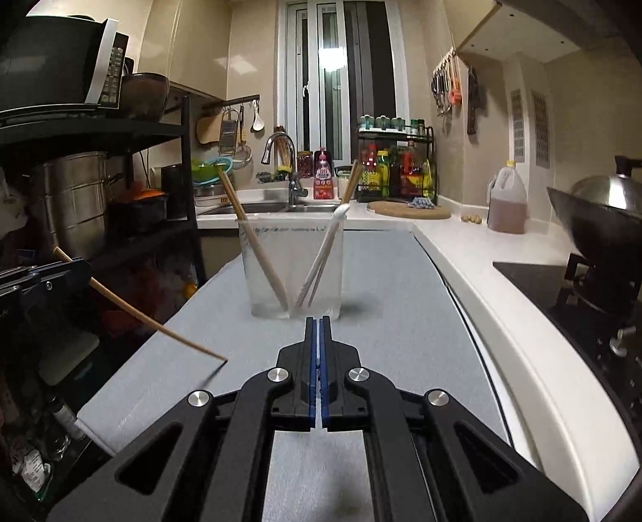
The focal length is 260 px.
<question>Find a bottle rack and give the pixel.</question>
<answer>[394, 166]</answer>
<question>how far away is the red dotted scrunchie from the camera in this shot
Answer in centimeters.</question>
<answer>not in this picture</answer>
<question>If I'm looking through this camera, how far away is the grey mat near [400, 323], in centimeters?</question>
<answer>35.8</answer>
